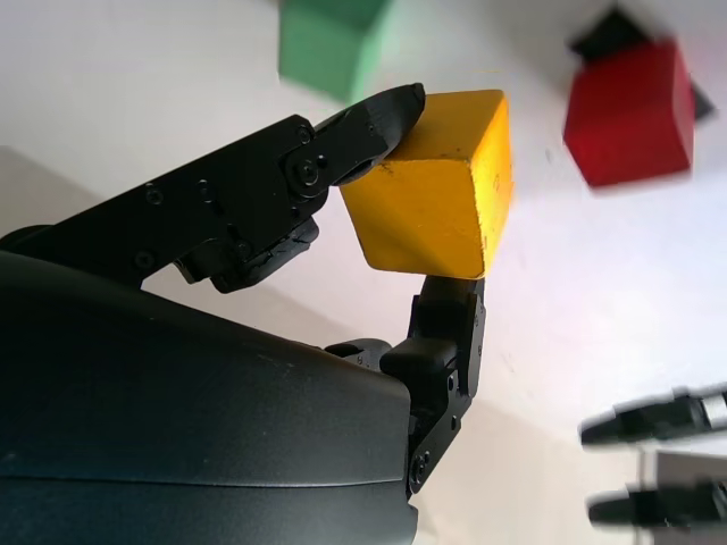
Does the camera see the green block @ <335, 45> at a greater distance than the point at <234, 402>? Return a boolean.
True
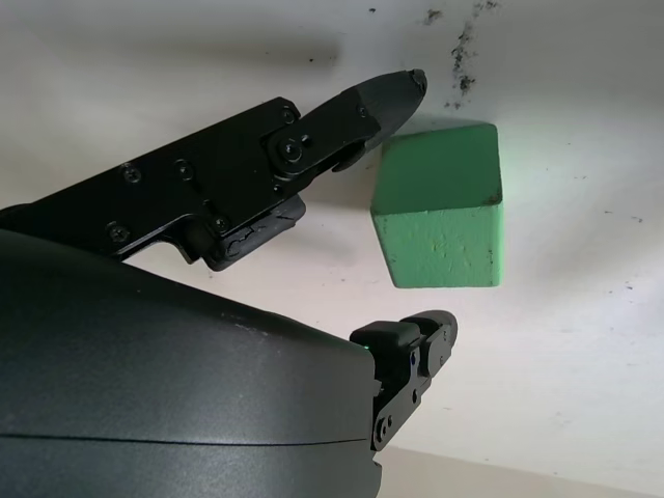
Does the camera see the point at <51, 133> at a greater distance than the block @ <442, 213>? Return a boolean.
True
